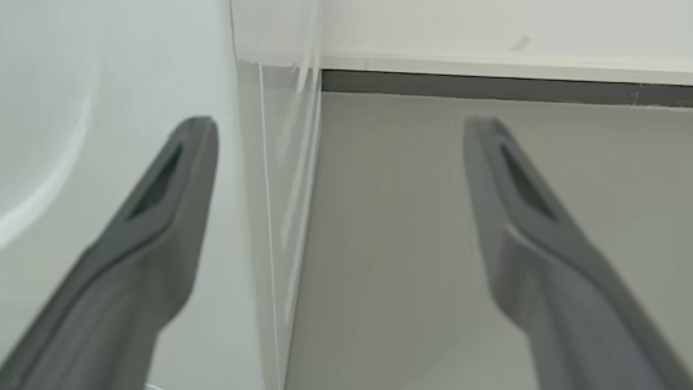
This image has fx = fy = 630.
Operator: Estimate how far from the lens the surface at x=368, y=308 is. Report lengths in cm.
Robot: 71.8 centimeters
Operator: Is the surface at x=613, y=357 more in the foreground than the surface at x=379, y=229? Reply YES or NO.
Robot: YES
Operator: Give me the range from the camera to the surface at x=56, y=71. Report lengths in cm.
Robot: 32.1 centimeters
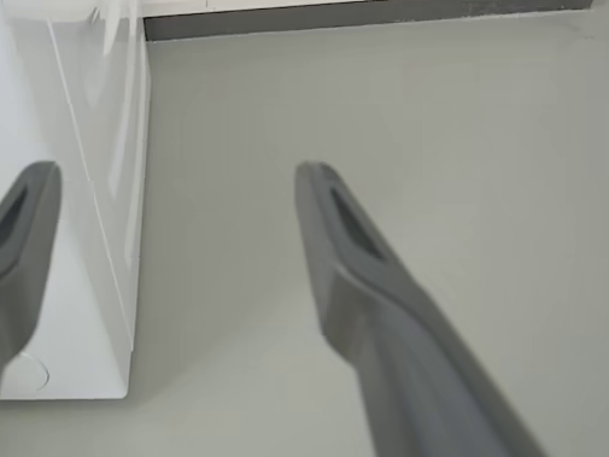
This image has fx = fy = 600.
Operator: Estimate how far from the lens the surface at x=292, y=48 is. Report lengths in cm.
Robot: 90.2 centimeters
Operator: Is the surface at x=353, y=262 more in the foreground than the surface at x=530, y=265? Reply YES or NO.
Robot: YES
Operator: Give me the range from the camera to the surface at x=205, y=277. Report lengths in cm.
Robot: 63.3 centimeters
